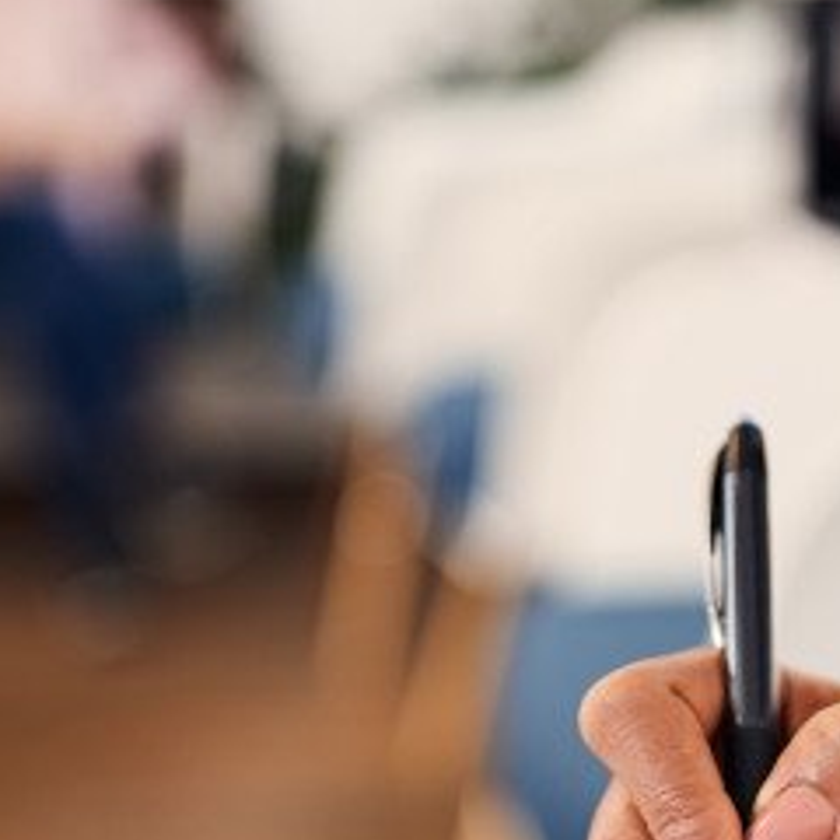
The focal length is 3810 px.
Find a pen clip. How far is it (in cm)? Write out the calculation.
Location: (719, 551)
Opposite edges: (719, 449), (719, 649)
Apparent span = 649 - 449 = 200 px
Real span ≈ 4.8 cm
Distance = focal length · real span / apparent span = 3810 · 4.8 / 200 = 91.4 cm
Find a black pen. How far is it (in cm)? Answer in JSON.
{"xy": [743, 680], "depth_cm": 89.9}
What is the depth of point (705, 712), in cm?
91.1
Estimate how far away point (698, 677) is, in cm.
91.1
